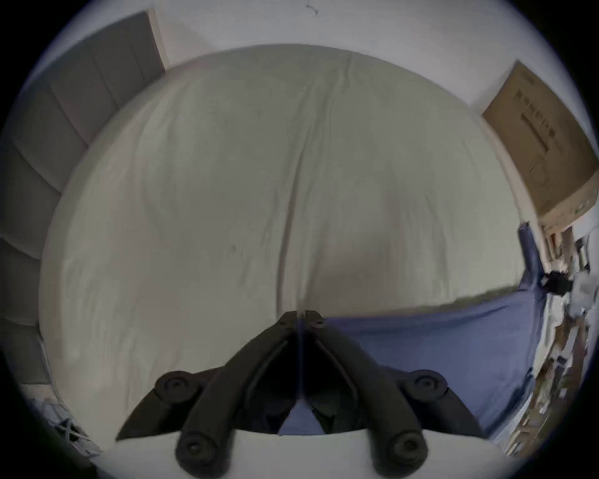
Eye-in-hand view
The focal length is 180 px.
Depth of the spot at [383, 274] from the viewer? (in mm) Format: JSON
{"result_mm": 128}
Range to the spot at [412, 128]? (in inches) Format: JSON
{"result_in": 8}
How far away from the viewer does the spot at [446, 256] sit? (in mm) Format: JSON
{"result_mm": 138}
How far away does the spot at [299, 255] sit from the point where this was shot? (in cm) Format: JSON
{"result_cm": 13}
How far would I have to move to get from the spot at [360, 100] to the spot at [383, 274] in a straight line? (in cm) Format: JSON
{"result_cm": 27}
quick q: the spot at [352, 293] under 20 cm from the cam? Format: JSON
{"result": true}
